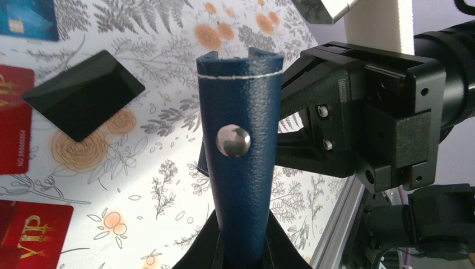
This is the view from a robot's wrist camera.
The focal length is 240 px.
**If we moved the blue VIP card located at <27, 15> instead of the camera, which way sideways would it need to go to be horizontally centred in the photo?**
Right

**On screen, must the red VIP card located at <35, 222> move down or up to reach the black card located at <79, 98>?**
Up

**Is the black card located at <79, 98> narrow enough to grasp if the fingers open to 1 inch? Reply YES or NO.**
NO

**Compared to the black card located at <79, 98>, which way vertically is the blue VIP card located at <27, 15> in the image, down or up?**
Up

